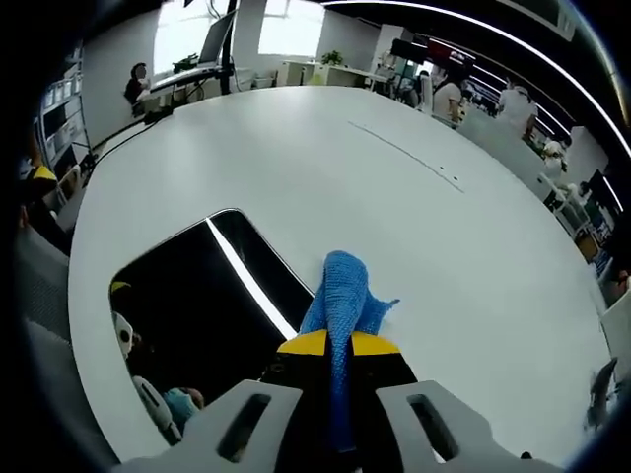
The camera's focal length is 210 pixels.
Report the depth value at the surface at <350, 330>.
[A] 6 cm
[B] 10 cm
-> [B]
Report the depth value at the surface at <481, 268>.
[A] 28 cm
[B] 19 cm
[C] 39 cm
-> [B]
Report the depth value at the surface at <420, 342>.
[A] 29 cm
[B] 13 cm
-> [B]
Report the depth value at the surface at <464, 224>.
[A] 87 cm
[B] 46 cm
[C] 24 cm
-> [C]
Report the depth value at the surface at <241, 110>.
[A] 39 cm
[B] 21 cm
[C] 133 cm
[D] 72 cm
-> [A]
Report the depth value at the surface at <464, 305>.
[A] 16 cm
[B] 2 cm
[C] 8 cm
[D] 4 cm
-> [A]
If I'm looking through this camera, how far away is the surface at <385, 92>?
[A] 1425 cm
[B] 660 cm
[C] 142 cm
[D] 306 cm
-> [D]
